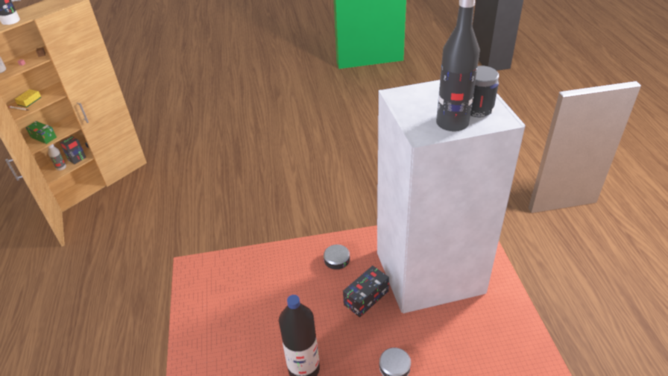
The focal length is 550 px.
I'm trying to figure out if the box at pixel x=366, y=291 or the jar at pixel x=484, y=92 is closer to the camera. Which? Answer: the jar
Guess how far the can at pixel x=394, y=362 is from the lens. Give it in meters. Answer: approximately 1.5 meters
Is the camera closer to the bottle at pixel x=458, y=72 than to the surface at x=337, y=298? (yes/no) Answer: yes
What depth would a depth sensor at the camera report for the surface at x=455, y=157? Give it in meters. Answer: approximately 1.3 meters
Guess how far the surface at x=461, y=71 is from the lens. Give it in meters. Answer: approximately 1.1 meters
Nearer to camera: the surface at x=632, y=365, or the surface at x=36, y=197? Answer: the surface at x=632, y=365
Could you check if the surface at x=63, y=351 is closer to the camera than 1 meter? (yes/no) Answer: no
